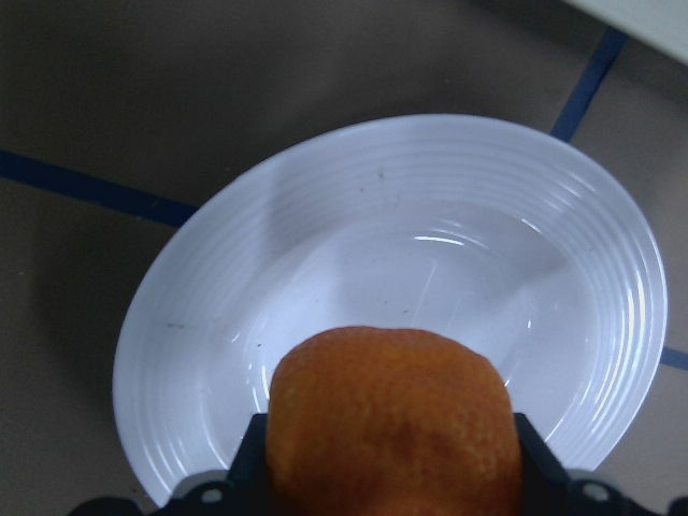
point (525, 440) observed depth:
133 mm
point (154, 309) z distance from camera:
167 mm
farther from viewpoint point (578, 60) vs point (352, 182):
Point (578, 60)
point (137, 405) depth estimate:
182 mm
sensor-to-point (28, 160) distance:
172 mm
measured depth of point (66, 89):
165 mm
